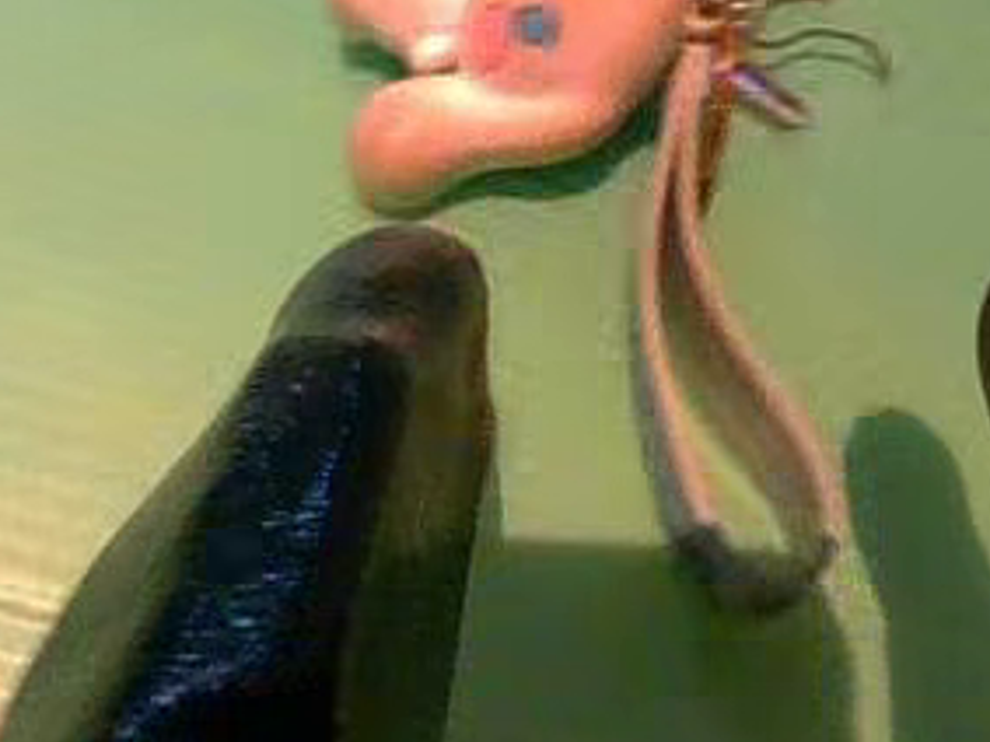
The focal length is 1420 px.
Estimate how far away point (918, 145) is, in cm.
16.3
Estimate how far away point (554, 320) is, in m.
0.137
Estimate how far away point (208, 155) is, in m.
0.136
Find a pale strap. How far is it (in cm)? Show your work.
Position in the image: (788, 463)
Endpoints: (654, 166), (782, 606)
Apparent size = sqrt((782 - 654)^2 + (606 - 166)^2) = 458 px
Real size ≈ 4.4 cm
Distance = focal length * real size / apparent size = 1420 * 4.4 / 458 = 13.6 cm
